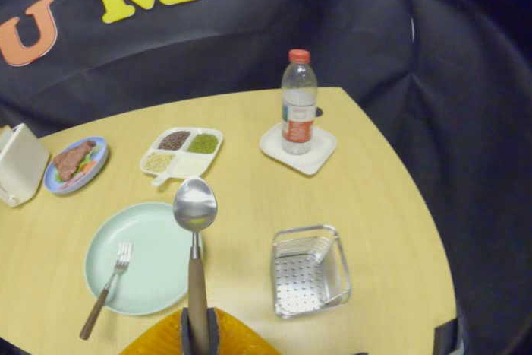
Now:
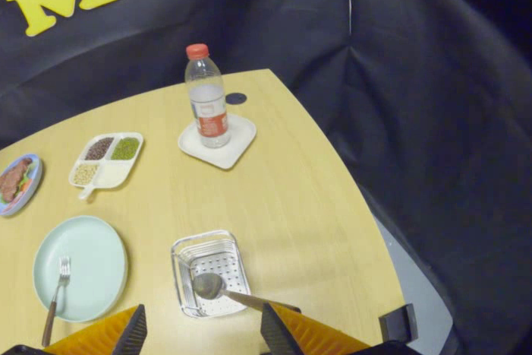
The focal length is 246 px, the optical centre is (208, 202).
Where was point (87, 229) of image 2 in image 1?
[155, 218]
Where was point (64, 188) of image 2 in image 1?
[132, 173]
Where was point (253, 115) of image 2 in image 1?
[331, 129]
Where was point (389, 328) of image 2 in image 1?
[441, 337]
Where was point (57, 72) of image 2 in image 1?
[131, 62]
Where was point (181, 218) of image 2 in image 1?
[263, 217]
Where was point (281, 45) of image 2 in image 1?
[350, 66]
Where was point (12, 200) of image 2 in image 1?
[70, 179]
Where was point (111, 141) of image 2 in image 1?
[187, 134]
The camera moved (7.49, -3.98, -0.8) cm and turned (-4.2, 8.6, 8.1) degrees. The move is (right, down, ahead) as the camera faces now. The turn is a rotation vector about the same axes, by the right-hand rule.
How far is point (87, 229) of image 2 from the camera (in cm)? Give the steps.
Match in image 1: (155, 218)
Lens distortion: too large to triangulate
Depth by eye ≈ 40.3 cm
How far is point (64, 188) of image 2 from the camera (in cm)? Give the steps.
Match in image 1: (132, 173)
Lens distortion: too large to triangulate
Depth by eye ≈ 48.7 cm
